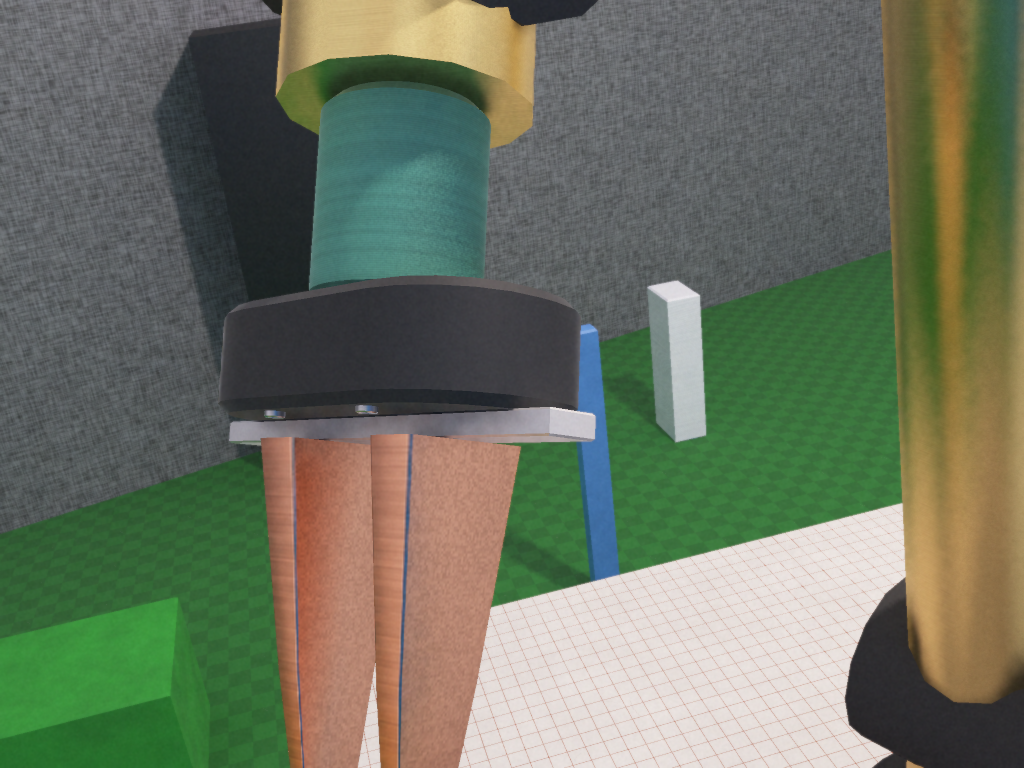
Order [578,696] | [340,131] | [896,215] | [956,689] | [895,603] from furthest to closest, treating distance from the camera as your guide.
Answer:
1. [578,696]
2. [895,603]
3. [956,689]
4. [896,215]
5. [340,131]

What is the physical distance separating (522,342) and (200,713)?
168.4 cm

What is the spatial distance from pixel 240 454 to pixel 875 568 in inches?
88.79

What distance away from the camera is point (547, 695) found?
0.68 m

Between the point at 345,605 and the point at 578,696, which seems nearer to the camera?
the point at 345,605

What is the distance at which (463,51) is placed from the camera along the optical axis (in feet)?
0.77

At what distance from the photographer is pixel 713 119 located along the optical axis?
3207 mm

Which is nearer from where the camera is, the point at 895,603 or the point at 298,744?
the point at 298,744

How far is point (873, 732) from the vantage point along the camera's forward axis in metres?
0.48

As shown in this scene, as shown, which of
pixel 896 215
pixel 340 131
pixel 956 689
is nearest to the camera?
pixel 340 131

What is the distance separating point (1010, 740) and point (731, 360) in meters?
2.62

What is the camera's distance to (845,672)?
661mm

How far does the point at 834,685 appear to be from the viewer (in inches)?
25.65

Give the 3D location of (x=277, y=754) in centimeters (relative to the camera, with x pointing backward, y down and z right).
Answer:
(-169.6, 61.9, -39.2)

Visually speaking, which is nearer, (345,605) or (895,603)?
(345,605)

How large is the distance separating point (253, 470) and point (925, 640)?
2.42 metres

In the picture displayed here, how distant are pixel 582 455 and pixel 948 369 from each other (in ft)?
4.83

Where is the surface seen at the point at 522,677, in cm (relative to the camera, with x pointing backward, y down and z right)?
(-69.4, 20.1, 0.7)

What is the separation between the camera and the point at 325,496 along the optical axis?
253mm

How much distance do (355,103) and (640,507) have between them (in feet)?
6.89

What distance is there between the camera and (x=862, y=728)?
0.48m

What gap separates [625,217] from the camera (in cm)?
315.5

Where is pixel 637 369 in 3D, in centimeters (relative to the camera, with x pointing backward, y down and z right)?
(-301.4, -4.3, 37.3)
